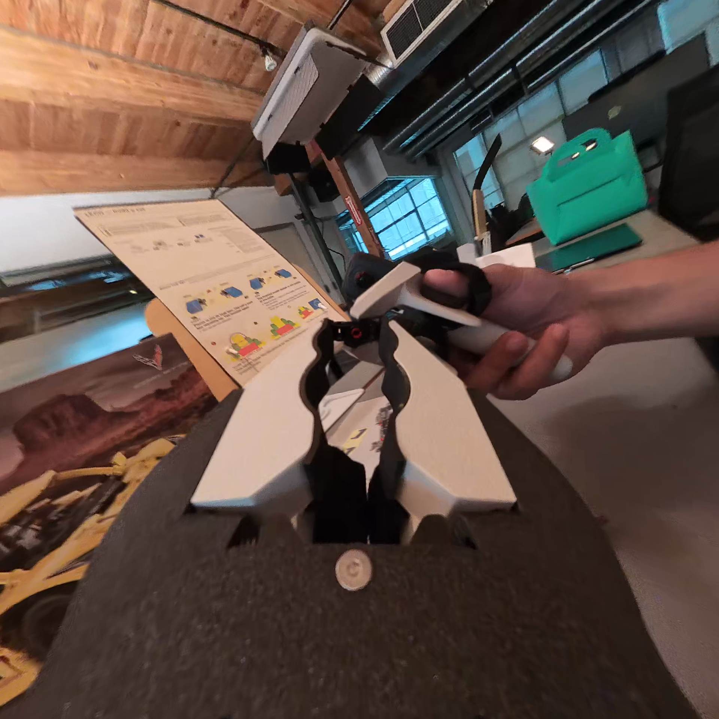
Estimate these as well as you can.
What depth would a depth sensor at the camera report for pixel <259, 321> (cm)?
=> 55.1 cm
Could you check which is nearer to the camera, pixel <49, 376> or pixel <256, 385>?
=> Pixel <256, 385>
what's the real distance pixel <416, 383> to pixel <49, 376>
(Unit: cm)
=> 35.3 cm
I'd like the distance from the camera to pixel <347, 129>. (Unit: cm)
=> 83.7 cm
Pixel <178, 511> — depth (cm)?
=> 6.2 cm
